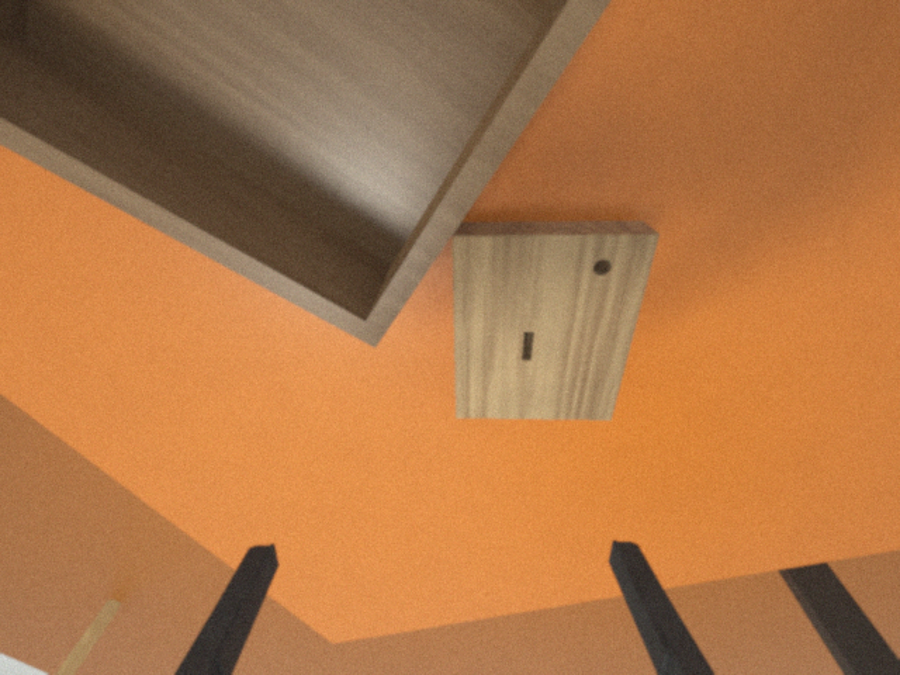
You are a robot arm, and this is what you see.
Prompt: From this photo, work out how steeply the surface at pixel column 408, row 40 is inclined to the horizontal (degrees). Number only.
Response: 0

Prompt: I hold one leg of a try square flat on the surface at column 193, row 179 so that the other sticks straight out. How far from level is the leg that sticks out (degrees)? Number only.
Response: 0

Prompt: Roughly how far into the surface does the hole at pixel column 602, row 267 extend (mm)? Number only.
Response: 12

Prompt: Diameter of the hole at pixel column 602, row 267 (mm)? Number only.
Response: 7

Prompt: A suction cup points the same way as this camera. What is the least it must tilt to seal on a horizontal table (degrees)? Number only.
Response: 32

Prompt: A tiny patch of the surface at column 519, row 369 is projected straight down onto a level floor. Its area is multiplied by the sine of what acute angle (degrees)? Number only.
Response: 90

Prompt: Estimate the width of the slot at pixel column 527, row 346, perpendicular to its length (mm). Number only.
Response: 5

